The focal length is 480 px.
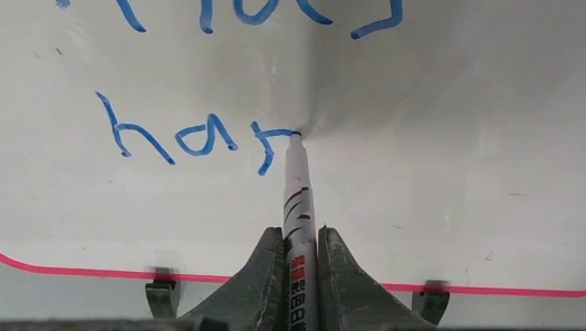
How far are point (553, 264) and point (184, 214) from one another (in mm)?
189

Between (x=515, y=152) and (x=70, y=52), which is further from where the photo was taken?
(x=515, y=152)

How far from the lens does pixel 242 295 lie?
0.293ft

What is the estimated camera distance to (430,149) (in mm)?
189

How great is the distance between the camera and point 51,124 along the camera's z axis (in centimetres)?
18.8

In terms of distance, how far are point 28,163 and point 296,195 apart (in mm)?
125

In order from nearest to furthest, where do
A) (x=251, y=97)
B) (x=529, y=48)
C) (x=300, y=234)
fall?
(x=300, y=234) < (x=529, y=48) < (x=251, y=97)

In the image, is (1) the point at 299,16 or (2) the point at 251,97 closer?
(1) the point at 299,16

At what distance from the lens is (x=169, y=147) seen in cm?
19.5

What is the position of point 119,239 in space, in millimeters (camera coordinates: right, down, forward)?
(-88, 38, 245)

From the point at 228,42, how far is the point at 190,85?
2.3cm

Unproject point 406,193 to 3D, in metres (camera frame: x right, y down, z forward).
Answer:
(0.050, 0.012, 0.209)

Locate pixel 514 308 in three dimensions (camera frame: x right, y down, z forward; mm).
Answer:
(136, 88, 286)

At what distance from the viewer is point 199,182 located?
20.9 cm

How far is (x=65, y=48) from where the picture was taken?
163 millimetres

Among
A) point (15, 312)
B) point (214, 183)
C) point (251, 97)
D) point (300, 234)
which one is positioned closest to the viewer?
point (300, 234)

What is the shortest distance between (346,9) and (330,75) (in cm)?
2.5

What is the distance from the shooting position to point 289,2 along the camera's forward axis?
147 millimetres

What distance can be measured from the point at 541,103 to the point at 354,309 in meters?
0.126

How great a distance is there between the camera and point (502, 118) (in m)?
0.175

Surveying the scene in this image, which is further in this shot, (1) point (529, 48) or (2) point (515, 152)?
(2) point (515, 152)

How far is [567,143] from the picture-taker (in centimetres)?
18.2

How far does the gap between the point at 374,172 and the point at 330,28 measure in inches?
2.74
